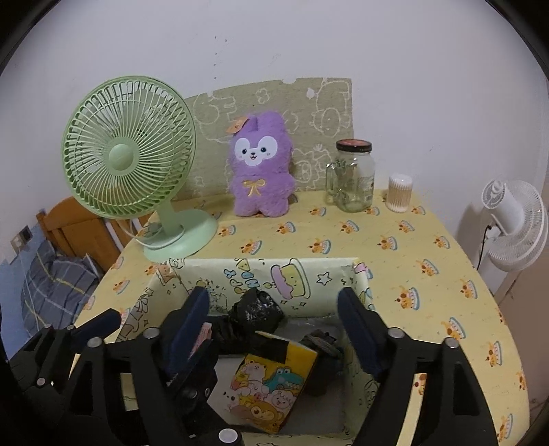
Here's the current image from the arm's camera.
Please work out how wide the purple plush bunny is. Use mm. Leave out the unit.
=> 119
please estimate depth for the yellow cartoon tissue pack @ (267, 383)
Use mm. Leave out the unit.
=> 123
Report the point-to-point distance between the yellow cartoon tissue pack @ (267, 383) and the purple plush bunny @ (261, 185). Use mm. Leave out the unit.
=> 345
